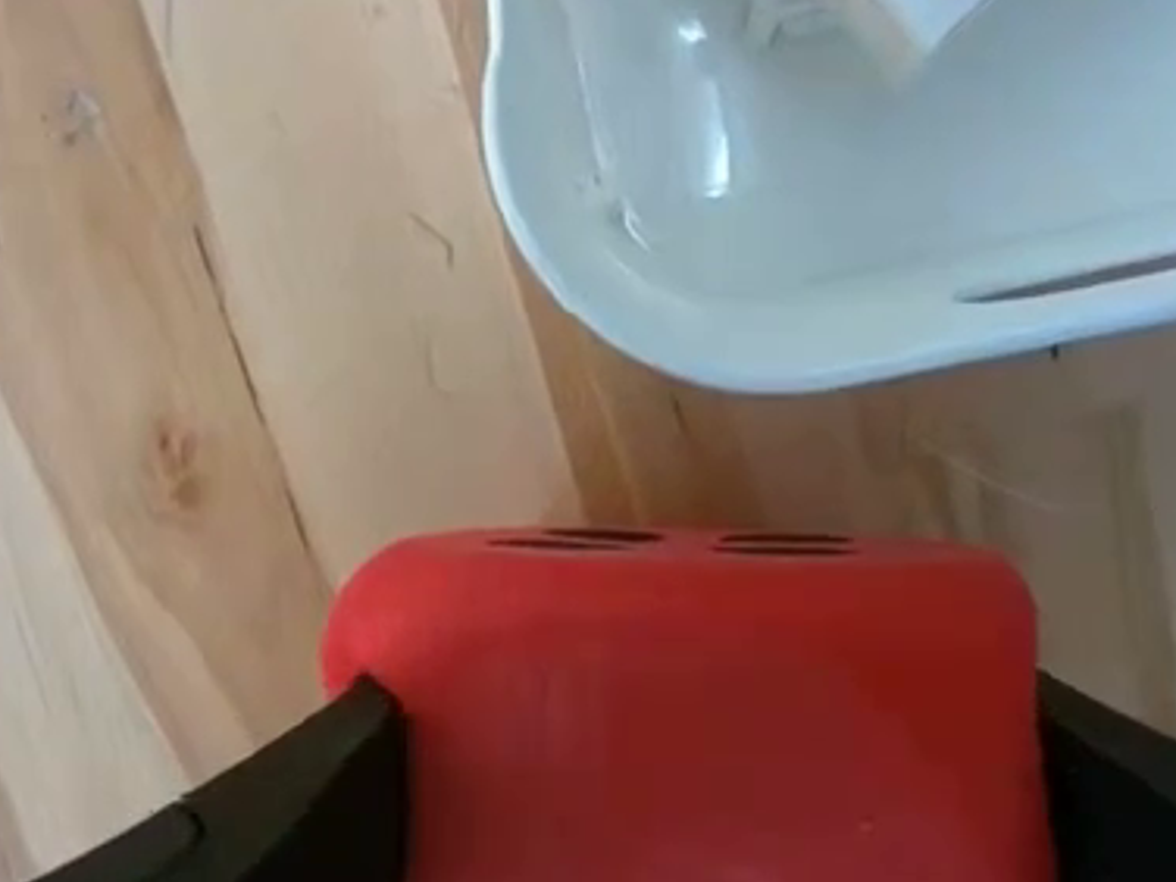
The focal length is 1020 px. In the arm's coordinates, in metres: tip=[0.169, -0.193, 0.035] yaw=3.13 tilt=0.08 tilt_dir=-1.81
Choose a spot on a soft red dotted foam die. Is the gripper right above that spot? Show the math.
Soft red dotted foam die: pixel (692, 783)
Spot straight below the gripper: (705, 711)
Gap right in the image ≈ -0.004 m
Gap up in the image ≈ 0.005 m (measured parallel to the ground, though from here the point appears below the landing spot)
Image right, in the arm's axes = (cos(yaw), sin(yaw)) = (cos(3.13), sin(3.13)) = (-1.000, 0.012)
Image up, in the arm's axes = (-sin(yaw), cos(yaw)) = (-0.012, -1.000)
Move = gap right × image right + gap up × image up = -0.004 × (-1.000, 0.012) + 0.005 × (-0.012, -1.000) = (0.004, -0.005) m
New position = tip + move = (0.169, -0.193) + (0.004, -0.005) = (0.173, -0.198) m
Distance to move = √(0.004² + (-0.005)²) = 0.006 m
Lined up (within 0.02 m)? 0.006 < 0.02, so yes
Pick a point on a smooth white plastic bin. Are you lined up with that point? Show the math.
Smooth white plastic bin: pixel (977, 179)
Spot straight below the gripper: (705, 711)
Gap right in the image ≈ 0.039 m
Gap up in the image ≈ 0.057 m
Image right, in the arm's axes = (cos(yaw), sin(yaw)) = (cos(3.13), sin(3.13)) = (-1.000, 0.012)
Image up, in the arm's axes = (-sin(yaw), cos(yaw)) = (-0.012, -1.000)
Move = gap right × image right + gap up × image up = 0.039 × (-1.000, 0.012) + 0.057 × (-0.012, -1.000) = (-0.040, -0.057) m
New position = tip + move = (0.169, -0.193) + (-0.040, -0.057) = (0.129, -0.250) m
Distance to move = √((-0.040)² + (-0.057)²) = 0.070 m
Lined up (within 0.02 m)? 0.070 ≥ 0.02, so no
